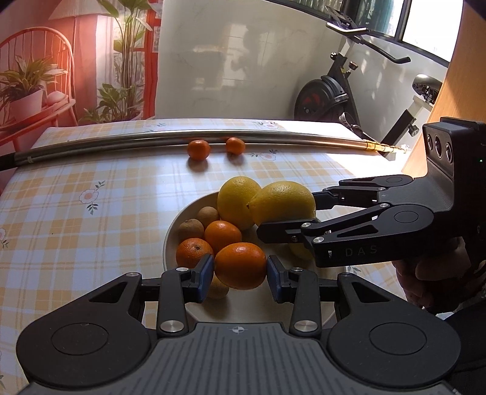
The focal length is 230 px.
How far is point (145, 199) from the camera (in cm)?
28.9
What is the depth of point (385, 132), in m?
1.12
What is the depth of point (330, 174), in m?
0.42
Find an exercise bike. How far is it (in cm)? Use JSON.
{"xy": [326, 99], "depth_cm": 118.3}
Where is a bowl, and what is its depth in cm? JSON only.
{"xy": [255, 305], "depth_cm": 20.5}
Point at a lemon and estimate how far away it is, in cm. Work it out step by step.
Pixel: (282, 200)
Opposite edges: (248, 206), (313, 197)
Span in the image = √((313 - 248)² + (206 - 197)²) = 66 px
True span ≈ 5.9 cm
Depth = focal length × true span / span in the image = 230 × 5.9 / 66 = 20.6 cm
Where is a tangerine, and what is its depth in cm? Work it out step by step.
Pixel: (240, 265)
Opposite edges: (240, 242), (240, 290)
Span in the image = 290 - 242 = 48 px
True span ≈ 3.2 cm
Depth = focal length × true span / span in the image = 230 × 3.2 / 48 = 15.3 cm
